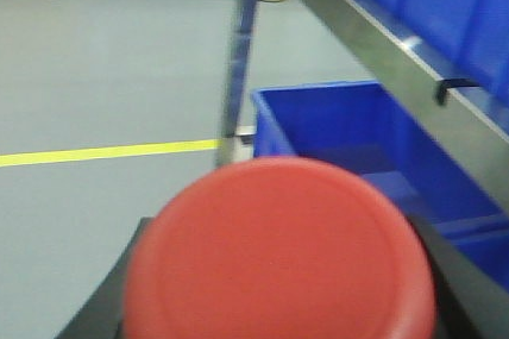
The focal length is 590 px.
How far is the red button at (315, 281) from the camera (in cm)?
8.5
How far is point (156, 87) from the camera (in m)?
2.301
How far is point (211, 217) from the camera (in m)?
0.096
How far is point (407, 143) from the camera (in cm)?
129.6
